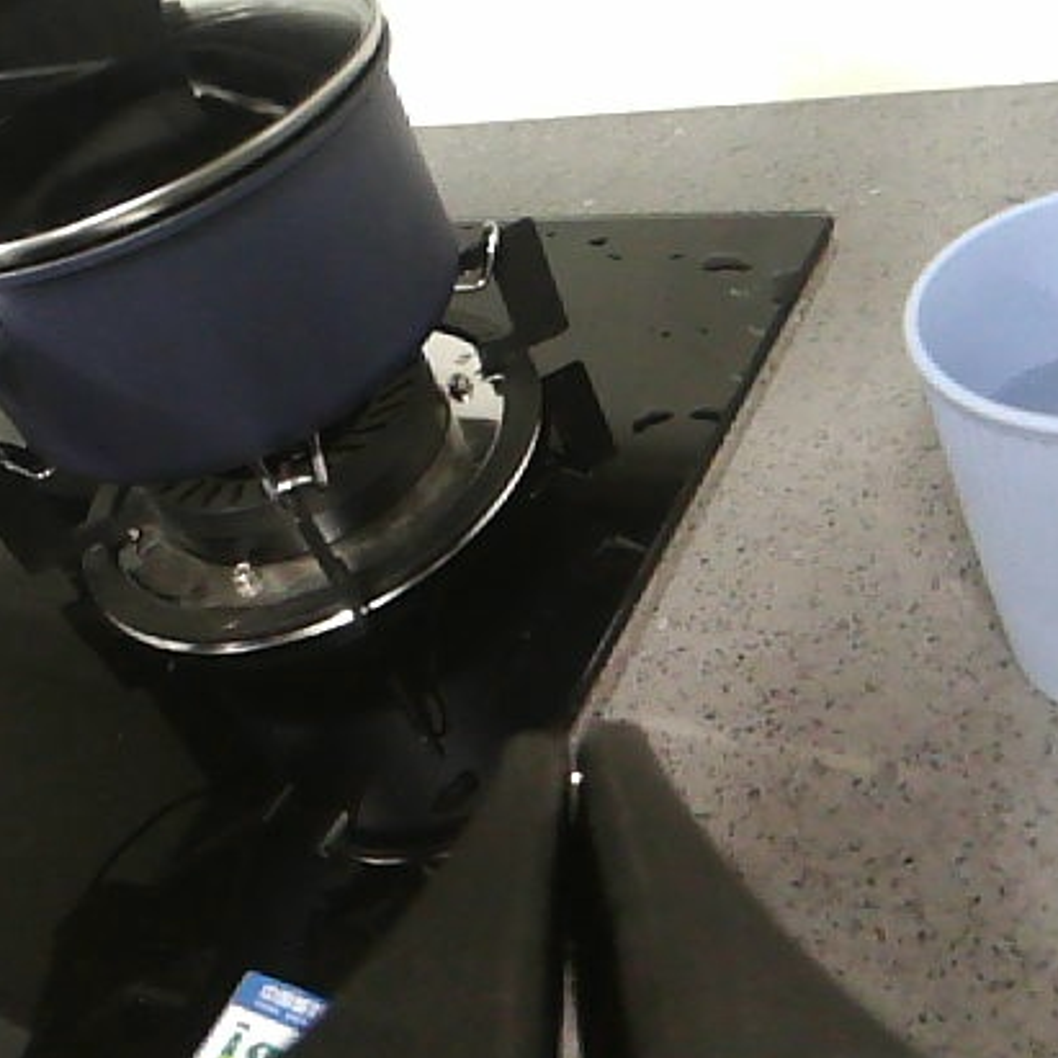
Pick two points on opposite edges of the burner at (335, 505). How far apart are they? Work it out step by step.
Real span ≈ 16.7 cm
Opposite edges: (104, 615), (539, 409)
Span in the image = √((539 - 104)² + (615 - 409)²) = 481 px
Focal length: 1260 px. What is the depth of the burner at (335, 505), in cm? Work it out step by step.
Depth = focal length · real span / span in the image = 1260 · 16.7 / 481 = 43.7 cm
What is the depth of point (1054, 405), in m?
0.301
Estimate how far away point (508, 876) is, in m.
0.086
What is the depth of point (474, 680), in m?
0.372
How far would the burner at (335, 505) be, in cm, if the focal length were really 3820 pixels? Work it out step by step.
Depth = focal length · real span / span in the image = 3820 · 16.7 / 481 = 132.6 cm
